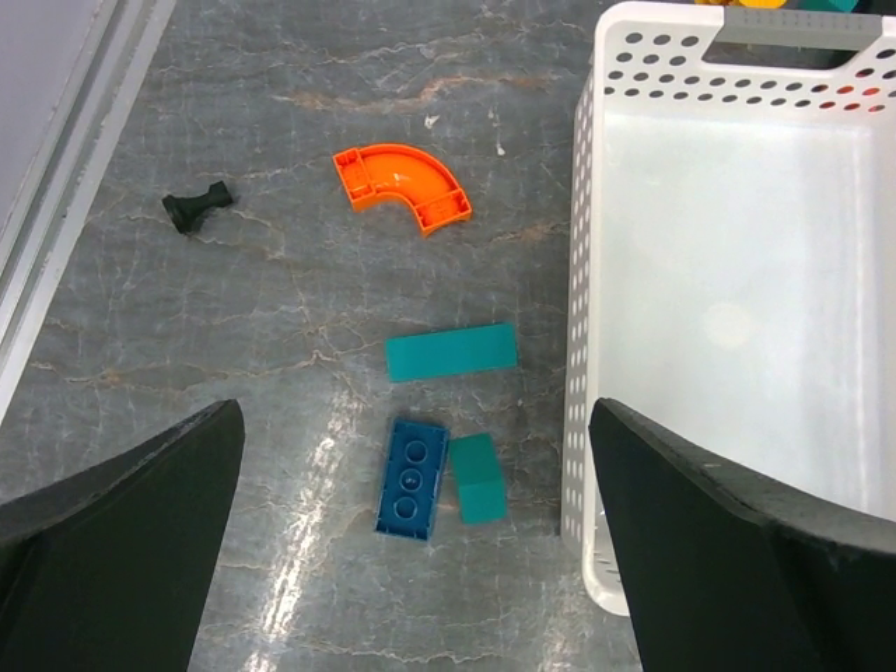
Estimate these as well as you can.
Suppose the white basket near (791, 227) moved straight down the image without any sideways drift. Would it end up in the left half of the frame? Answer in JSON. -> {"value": "no"}
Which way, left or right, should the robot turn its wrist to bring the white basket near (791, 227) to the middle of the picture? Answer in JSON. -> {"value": "right"}
